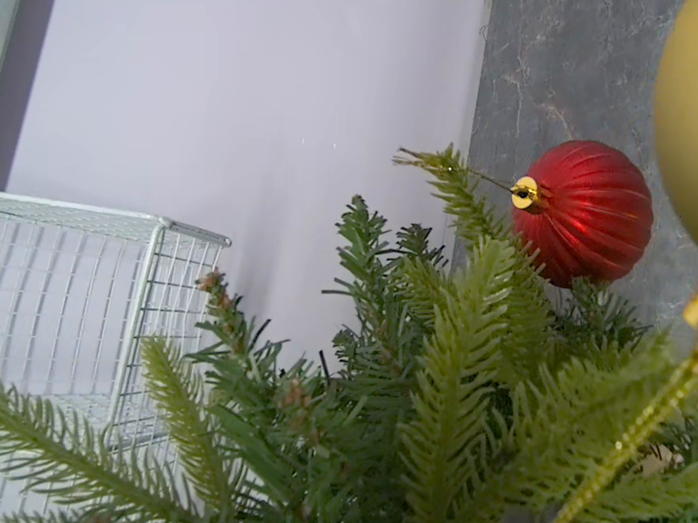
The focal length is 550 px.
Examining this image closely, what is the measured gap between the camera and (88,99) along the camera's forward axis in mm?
463

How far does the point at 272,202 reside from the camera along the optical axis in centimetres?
53.3

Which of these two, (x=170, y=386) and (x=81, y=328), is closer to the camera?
(x=170, y=386)

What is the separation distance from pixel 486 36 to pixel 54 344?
1.543ft

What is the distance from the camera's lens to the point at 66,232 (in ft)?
1.512

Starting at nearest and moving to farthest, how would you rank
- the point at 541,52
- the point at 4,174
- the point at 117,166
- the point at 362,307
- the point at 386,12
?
the point at 362,307
the point at 4,174
the point at 117,166
the point at 541,52
the point at 386,12

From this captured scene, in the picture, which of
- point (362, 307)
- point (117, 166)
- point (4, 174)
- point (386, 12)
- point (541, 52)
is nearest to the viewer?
point (362, 307)

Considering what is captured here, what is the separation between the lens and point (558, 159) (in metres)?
0.196

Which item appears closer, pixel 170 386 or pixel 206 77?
pixel 170 386

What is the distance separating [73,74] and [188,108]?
72 millimetres

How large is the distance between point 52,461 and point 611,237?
0.632ft

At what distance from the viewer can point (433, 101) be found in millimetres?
611

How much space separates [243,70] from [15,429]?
360 mm

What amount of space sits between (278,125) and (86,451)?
1.187ft

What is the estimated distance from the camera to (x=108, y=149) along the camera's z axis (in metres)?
0.472

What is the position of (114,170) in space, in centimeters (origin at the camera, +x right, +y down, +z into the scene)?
(-15.9, -6.5, 47.5)

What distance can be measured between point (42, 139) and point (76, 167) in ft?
0.080

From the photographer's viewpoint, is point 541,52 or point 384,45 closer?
point 541,52

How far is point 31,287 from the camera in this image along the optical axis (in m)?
0.452

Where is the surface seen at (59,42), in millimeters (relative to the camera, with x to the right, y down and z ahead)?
(-187, -144, 454)

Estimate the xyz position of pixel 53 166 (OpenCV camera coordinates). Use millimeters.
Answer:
(-189, -63, 457)

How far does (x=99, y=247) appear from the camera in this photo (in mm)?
471

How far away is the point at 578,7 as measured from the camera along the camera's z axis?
1.601 ft
